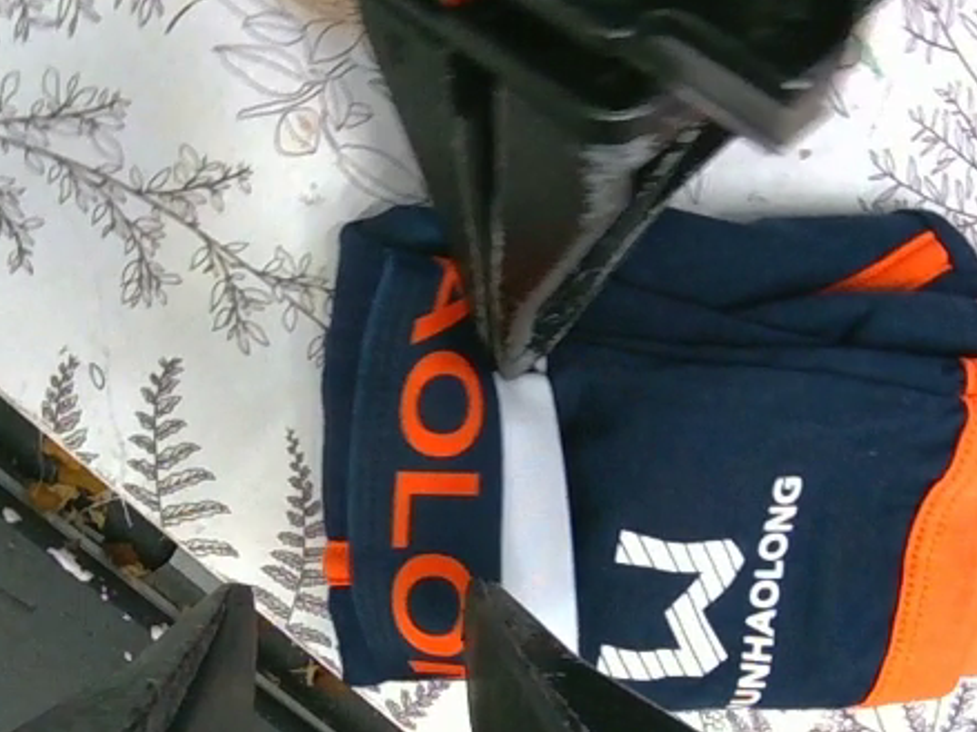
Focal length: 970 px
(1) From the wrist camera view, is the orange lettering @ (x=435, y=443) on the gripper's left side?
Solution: No
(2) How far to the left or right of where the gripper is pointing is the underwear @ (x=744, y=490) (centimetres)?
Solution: 8.0 cm right
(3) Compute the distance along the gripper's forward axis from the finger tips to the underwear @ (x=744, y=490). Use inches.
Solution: 1.8 in
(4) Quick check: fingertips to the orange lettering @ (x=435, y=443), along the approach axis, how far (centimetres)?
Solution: 4.4 cm
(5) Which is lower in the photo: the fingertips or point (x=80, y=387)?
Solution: The fingertips
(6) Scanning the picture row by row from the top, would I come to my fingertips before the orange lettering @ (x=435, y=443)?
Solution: No
